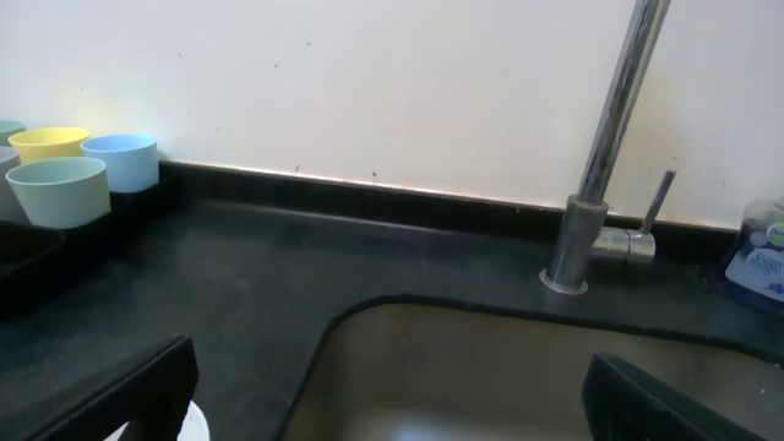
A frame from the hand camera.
Question: Measure the gap from the fingertips to the tap.
(a) 34.2 centimeters
(b) 58.4 centimeters
Answer: a

